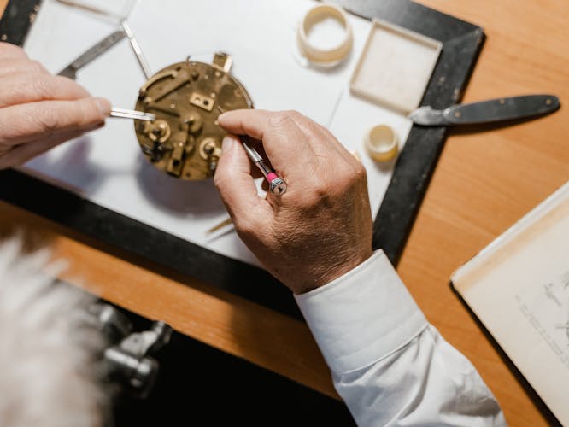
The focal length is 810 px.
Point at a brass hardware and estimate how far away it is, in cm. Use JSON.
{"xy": [188, 116], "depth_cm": 76.9}
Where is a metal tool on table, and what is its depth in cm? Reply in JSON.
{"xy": [488, 110], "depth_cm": 79.3}
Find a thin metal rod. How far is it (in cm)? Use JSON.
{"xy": [137, 49], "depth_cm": 82.0}
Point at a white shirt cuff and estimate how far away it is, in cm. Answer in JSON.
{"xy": [361, 316], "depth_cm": 72.1}
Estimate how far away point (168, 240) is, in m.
0.80
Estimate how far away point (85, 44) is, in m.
0.83
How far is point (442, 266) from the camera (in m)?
0.80
